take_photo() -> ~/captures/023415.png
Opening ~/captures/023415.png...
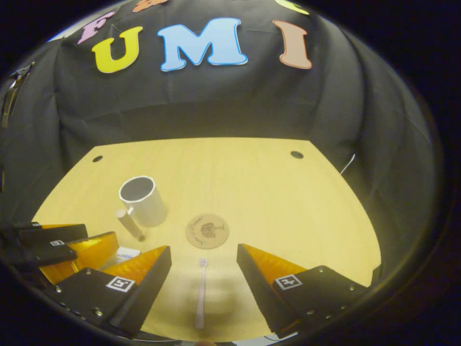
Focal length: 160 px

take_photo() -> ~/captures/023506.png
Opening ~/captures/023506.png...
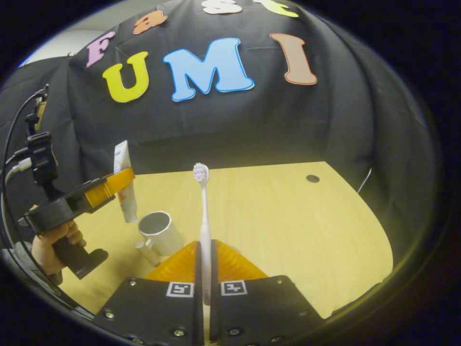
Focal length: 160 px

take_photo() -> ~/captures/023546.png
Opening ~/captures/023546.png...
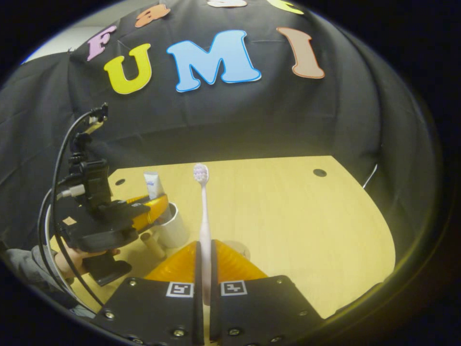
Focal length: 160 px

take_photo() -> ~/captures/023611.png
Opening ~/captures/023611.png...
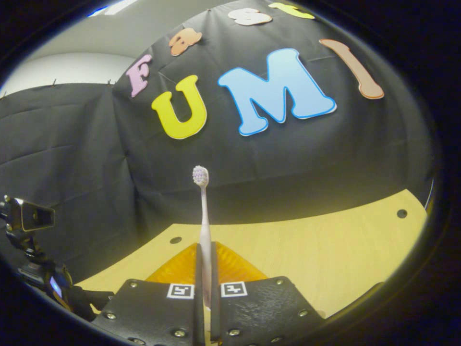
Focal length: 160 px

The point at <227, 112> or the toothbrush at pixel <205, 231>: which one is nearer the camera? The toothbrush at pixel <205, 231>
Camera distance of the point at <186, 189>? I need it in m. Roughly 0.740 meters
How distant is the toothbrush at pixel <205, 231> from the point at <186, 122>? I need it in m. Roughly 0.628 meters
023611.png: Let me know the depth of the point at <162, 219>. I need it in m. Roughly 0.886 meters
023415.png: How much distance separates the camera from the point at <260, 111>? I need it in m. Roughly 0.598 meters
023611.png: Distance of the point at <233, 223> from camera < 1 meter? Yes
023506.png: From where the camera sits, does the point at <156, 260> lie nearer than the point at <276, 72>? Yes
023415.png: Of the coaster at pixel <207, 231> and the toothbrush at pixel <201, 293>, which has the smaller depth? The toothbrush
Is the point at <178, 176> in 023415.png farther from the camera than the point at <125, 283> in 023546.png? Yes
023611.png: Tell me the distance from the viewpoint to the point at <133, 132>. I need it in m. Roughly 0.814 meters
